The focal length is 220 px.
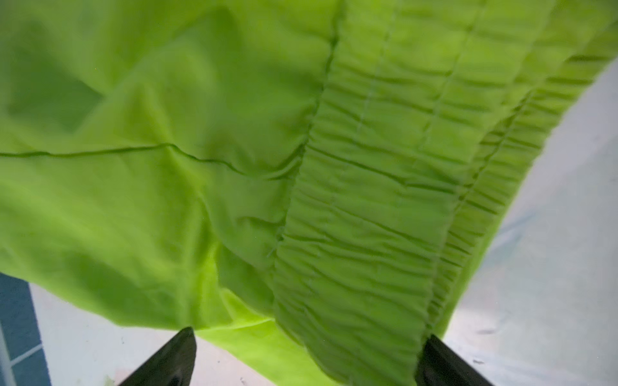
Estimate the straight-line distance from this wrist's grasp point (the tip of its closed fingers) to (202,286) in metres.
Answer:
0.05

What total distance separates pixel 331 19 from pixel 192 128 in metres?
0.06

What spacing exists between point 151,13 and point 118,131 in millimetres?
46

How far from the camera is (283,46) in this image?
76mm

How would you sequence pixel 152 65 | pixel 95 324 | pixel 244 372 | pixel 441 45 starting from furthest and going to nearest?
pixel 95 324 > pixel 244 372 > pixel 152 65 > pixel 441 45

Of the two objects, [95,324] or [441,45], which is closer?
[441,45]

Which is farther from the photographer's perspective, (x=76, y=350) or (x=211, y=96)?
(x=76, y=350)

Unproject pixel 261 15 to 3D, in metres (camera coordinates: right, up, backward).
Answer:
(-0.014, 0.065, -0.078)

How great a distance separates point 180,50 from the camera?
81 millimetres

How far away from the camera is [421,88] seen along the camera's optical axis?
0.07 meters

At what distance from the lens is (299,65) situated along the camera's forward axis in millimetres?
76

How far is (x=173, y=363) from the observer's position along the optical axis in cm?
7.5

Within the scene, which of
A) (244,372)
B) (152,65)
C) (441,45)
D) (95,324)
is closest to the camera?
(441,45)

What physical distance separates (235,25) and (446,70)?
73mm

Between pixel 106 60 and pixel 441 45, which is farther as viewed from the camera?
pixel 106 60

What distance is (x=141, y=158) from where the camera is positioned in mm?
94

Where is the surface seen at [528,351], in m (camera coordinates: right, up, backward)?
(0.102, -0.059, -0.097)

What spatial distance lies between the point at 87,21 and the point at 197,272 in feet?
0.36

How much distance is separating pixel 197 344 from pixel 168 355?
90mm

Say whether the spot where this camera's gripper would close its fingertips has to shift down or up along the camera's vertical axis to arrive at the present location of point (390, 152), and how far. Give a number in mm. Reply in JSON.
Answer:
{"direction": "up", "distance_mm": 68}

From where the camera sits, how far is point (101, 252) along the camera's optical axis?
10.4 centimetres

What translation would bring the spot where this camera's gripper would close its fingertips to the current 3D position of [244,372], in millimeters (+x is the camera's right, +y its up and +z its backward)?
(-37, -51, -50)

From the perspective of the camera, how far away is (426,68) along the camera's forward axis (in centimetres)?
6.4

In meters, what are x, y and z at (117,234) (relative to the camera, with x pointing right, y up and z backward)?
(-0.085, -0.011, -0.100)

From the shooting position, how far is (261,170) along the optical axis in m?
0.08

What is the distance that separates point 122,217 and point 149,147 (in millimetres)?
32

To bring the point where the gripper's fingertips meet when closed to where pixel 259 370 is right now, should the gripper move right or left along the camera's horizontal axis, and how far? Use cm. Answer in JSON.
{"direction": "left", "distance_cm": 2.3}
